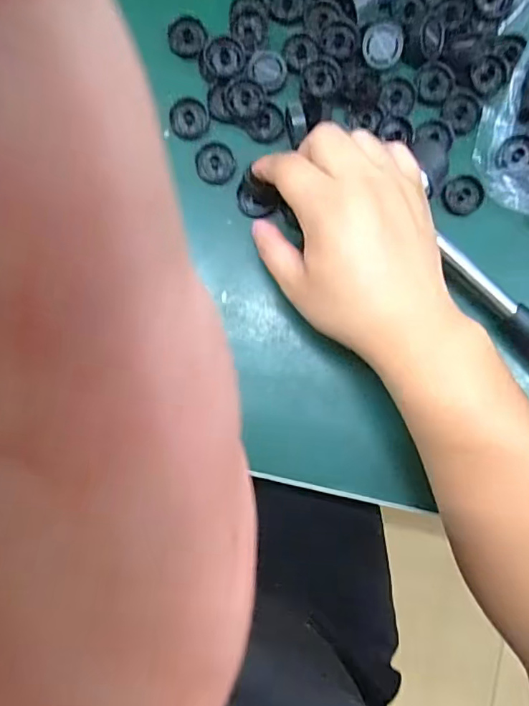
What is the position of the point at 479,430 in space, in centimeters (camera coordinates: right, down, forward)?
(10.8, 3.9, 26.2)

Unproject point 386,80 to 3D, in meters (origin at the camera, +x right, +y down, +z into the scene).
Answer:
(0.079, -0.176, 0.337)

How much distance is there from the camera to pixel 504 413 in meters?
0.266

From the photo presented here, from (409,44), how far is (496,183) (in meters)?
0.105

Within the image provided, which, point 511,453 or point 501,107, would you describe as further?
point 501,107

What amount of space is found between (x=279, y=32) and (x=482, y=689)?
1.800ft

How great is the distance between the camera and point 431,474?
11.56 inches

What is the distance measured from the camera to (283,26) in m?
0.338

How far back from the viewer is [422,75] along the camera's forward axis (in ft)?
1.103

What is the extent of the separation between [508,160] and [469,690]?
446 millimetres

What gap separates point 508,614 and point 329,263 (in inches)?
8.74

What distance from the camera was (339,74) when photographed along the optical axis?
1.082ft

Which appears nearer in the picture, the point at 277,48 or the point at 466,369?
the point at 466,369

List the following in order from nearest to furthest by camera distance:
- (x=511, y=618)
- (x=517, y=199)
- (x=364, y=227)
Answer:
(x=364, y=227)
(x=511, y=618)
(x=517, y=199)

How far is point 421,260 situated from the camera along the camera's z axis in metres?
0.267

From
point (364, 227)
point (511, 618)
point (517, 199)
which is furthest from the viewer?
point (517, 199)

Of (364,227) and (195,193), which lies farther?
(195,193)

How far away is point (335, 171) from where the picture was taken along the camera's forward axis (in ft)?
0.886

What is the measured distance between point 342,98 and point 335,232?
0.434 ft

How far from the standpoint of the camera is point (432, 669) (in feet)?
1.615

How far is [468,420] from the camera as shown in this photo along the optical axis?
263mm

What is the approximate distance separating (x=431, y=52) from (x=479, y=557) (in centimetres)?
31.2

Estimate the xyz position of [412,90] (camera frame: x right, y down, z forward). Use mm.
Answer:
(96, -171, 338)
